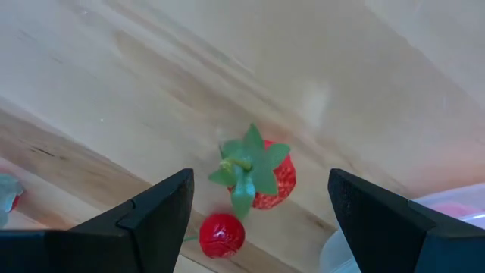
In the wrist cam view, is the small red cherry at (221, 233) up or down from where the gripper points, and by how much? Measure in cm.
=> down 4.1
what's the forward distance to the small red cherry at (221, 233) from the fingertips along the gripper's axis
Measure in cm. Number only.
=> 1.4
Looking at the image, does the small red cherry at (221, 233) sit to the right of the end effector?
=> no
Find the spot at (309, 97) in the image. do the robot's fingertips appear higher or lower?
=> lower
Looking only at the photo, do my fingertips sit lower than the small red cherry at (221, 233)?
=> no
